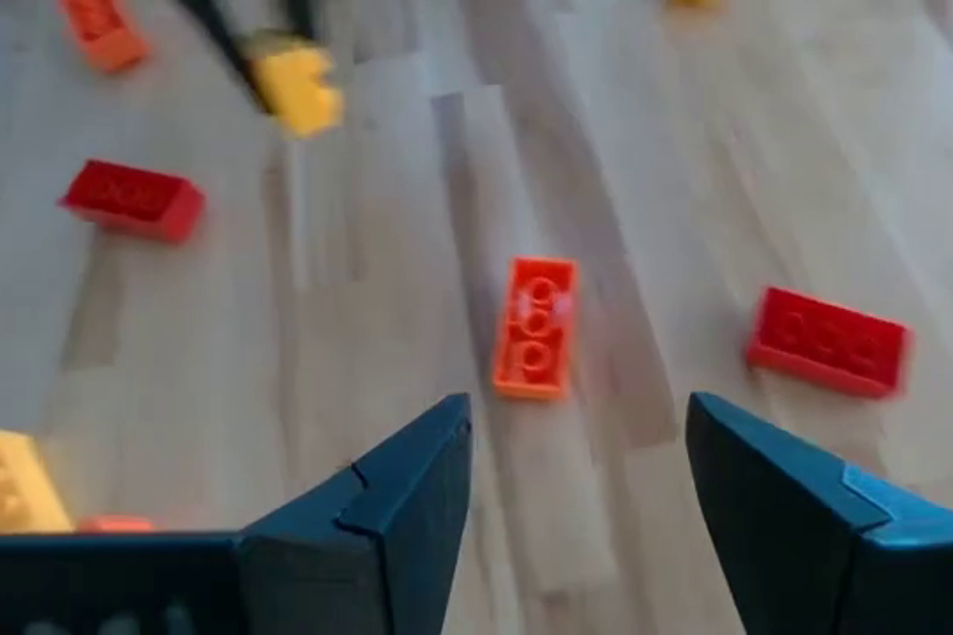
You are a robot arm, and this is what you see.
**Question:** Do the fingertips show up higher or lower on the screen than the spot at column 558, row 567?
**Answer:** higher

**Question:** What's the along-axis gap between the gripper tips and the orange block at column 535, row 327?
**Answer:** ~15.7 cm

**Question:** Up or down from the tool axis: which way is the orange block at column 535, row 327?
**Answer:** down

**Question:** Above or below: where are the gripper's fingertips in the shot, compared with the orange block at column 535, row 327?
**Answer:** below

